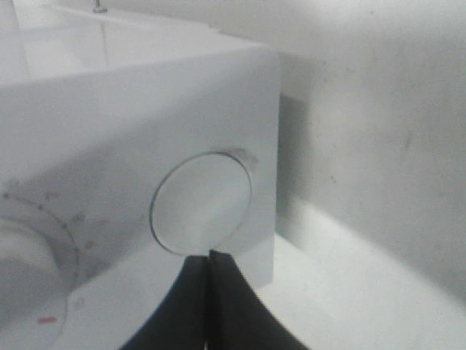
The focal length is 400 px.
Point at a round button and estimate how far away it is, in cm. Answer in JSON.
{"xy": [200, 203], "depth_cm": 13.0}
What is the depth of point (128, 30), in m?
0.165
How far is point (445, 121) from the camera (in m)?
0.101
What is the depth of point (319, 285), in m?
0.164
